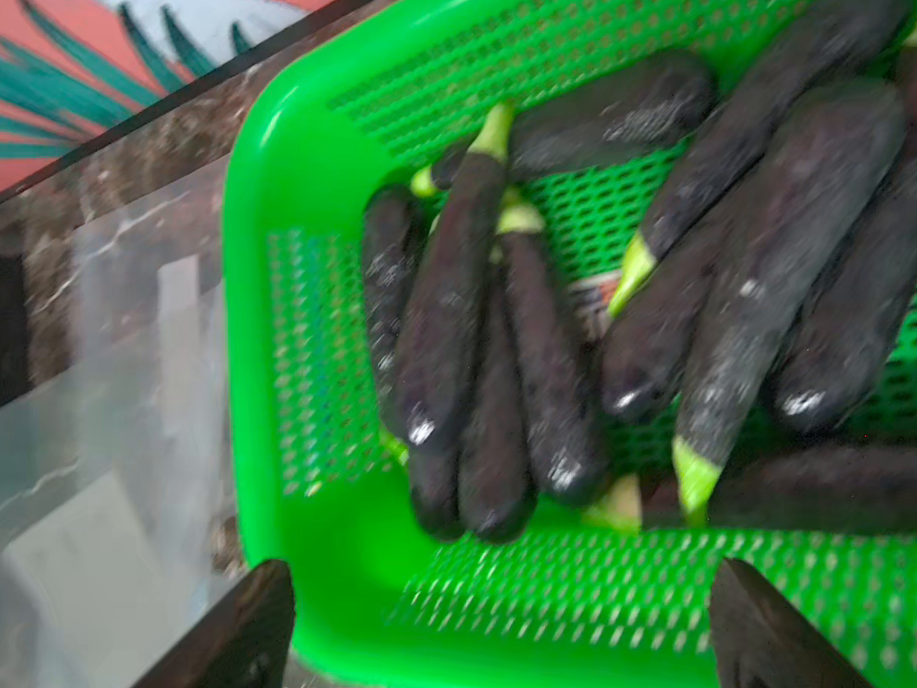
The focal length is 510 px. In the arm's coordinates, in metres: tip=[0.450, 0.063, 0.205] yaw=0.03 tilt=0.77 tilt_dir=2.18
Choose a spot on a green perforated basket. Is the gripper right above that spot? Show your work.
Green perforated basket: at (309, 138)
Where the gripper would land: (668, 460)
Error right in the image ≈ -0.164 m
Error up in the image ≈ 0.153 m
Image right, in the arm's axes = (cos(yaw), sin(yaw)) = (cos(0.03), sin(0.03)) = (1.000, 0.030)
Image up, in the arm's axes = (-sin(yaw), cos(yaw)) = (-0.030, 1.000)
Move = error right × image right + error up × image up = -0.164 × (1.000, 0.030) + 0.153 × (-0.030, 1.000) = (-0.169, 0.148) m
Goal = tip + move = (0.450, 0.063) + (-0.169, 0.148) = (0.281, 0.211) m
Distance to move = √((-0.169)² + 0.148²) = 0.225 m
Lined up (within 0.02 m)? 0.225 ≥ 0.02, so no
